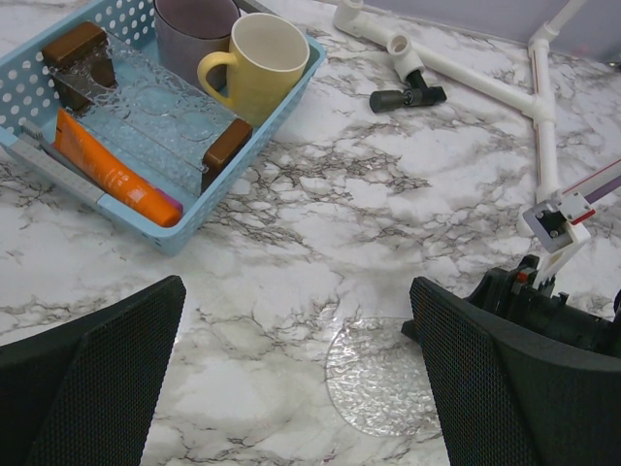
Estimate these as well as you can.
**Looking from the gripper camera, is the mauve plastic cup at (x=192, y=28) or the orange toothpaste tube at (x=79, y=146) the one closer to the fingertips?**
The orange toothpaste tube

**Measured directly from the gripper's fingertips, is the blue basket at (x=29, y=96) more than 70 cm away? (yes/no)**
No

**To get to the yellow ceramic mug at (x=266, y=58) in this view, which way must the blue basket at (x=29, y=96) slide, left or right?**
Right

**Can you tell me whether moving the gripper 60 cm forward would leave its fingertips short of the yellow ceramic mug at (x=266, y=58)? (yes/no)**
No

